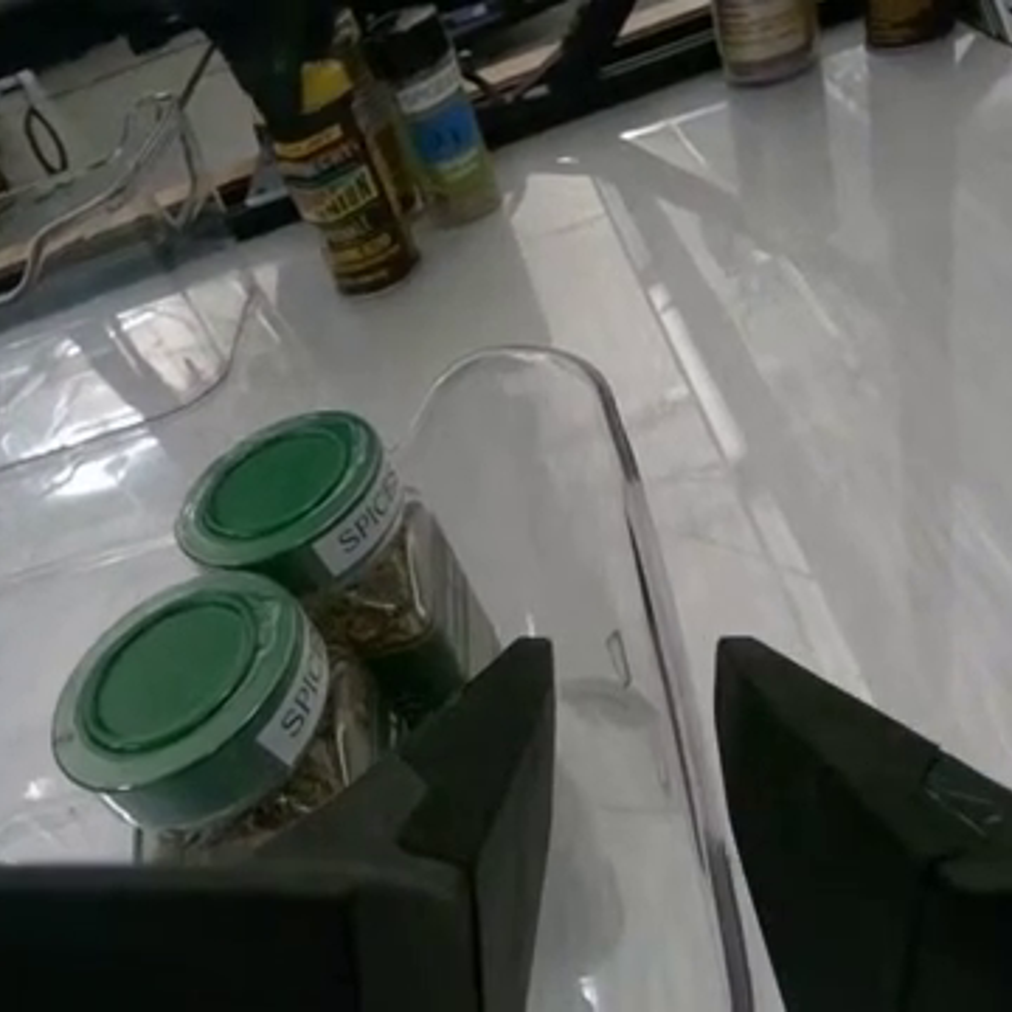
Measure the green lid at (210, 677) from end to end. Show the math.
True size ≈ 4.2 cm
Edge pixels: (124, 810), (271, 584)
Size in the image = √((271 − 124)² + (810 − 584)²) = 270 px
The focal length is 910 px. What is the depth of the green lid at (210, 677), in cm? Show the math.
Distance from the camera = focal length × true size / size in the image = 910 × 4.2 / 270 = 14.2 cm
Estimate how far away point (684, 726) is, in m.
0.246
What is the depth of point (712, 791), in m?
0.231
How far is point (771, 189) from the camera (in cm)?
44.5
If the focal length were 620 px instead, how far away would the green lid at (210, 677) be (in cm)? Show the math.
Distance from the camera = focal length × true size / size in the image = 620 × 4.2 / 270 = 9.6 cm
